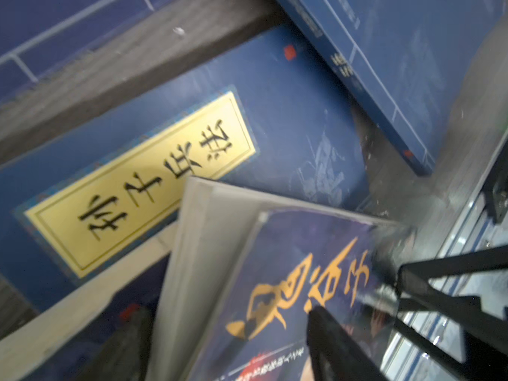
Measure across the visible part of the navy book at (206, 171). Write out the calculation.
Physical span ≈ 18.3 cm
Edge pixels: (1, 275), (349, 100)
Span in the image = √((349 - 1)² + (275 - 100)²) = 390 px
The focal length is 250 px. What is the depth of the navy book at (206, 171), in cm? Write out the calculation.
Distance = focal length · physical span / span in the image = 250 · 18.3 / 390 = 11.7 cm
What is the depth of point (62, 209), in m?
0.089
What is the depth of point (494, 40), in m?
0.282
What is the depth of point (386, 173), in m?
0.207
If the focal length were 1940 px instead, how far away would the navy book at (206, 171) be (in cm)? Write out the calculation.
Distance = focal length · physical span / span in the image = 1940 · 18.3 / 390 = 91.0 cm
